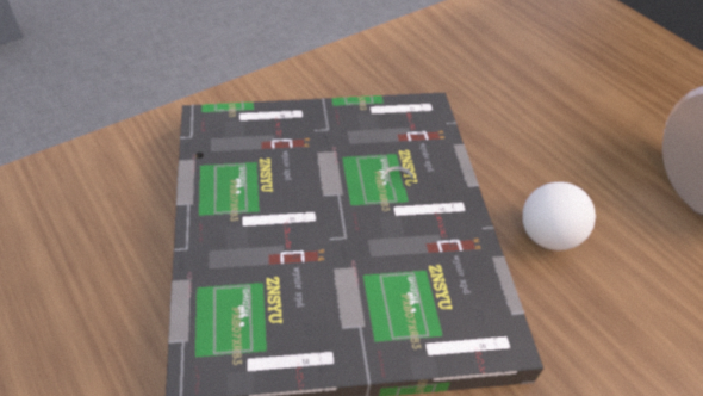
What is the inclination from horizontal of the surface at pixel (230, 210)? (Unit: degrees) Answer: 0°
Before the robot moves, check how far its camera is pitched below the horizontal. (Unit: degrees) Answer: 49°
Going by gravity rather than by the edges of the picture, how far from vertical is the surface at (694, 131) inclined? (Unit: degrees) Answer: 0°
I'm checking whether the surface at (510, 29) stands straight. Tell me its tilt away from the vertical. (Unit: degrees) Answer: 90°
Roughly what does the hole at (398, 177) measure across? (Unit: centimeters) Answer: 2 cm
